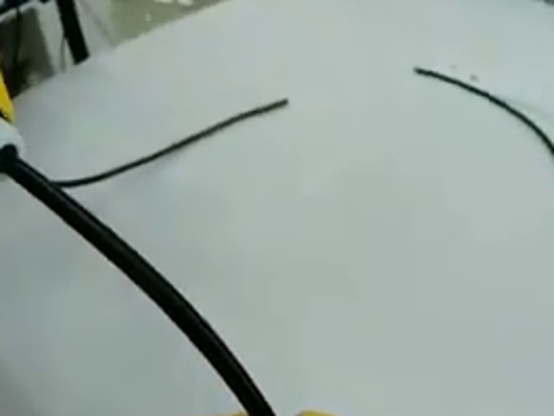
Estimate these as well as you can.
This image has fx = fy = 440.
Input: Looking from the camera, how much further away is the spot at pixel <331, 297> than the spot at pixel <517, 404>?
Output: Around 6.9 centimetres
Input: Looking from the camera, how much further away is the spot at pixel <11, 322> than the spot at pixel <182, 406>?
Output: Around 4.1 centimetres
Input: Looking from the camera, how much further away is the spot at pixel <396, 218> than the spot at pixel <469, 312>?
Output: Around 6.8 centimetres
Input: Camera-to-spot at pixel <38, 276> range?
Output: Around 30.0 centimetres
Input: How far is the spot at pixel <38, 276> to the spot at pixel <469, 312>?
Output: Around 30.9 centimetres
